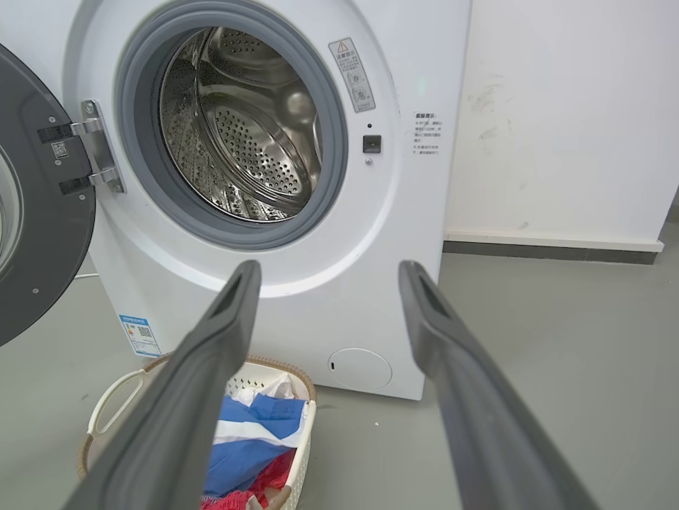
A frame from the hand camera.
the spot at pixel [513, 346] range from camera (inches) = 31
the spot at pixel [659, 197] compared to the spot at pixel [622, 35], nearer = spot at pixel [622, 35]
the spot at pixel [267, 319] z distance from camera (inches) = 24
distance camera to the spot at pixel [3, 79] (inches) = 15
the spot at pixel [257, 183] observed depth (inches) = 35
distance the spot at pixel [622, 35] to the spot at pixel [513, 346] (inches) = 29
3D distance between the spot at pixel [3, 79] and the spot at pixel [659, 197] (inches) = 54
